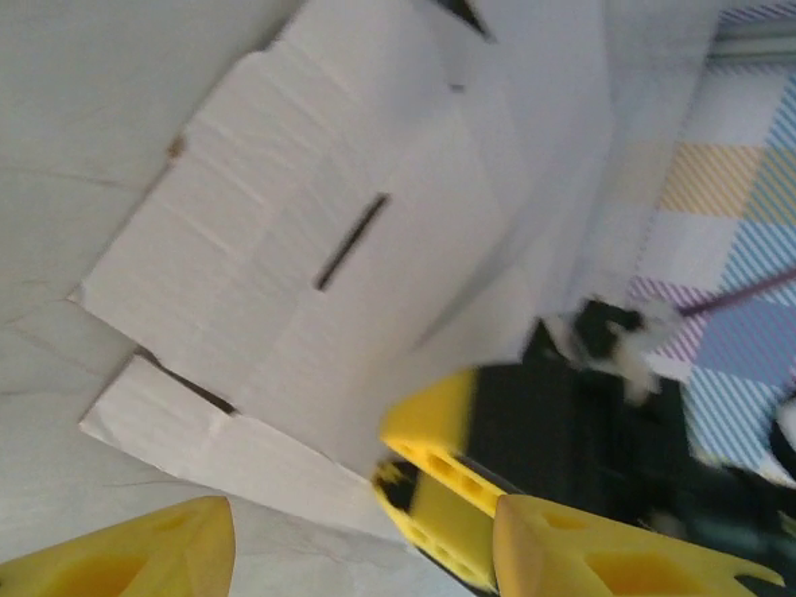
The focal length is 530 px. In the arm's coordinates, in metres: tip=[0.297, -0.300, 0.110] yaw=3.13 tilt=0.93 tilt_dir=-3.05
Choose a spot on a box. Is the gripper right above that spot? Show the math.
Box: at (299, 255)
Going straight down, the gripper lands at: (108, 389)
Error right in the image: about 0.071 m
Error up in the image: about 0.023 m
Image right, in the arm's axes = (cos(yaw), sin(yaw)) = (cos(3.13), sin(3.13)) = (-1.000, 0.012)
Image up, in the arm's axes = (-sin(yaw), cos(yaw)) = (-0.012, -1.000)
Move = error right * image right + error up * image up = 0.071 * (-1.000, 0.012) + 0.023 * (-0.012, -1.000) = (-0.071, -0.022) m
Goal = tip + move = (0.297, -0.300) + (-0.071, -0.022) = (0.226, -0.322) m
Distance to move = sqrt((-0.071)^2 + (-0.022)^2) = 0.074 m
Lined up (within 0.02 m)? 0.074 >= 0.02, so no
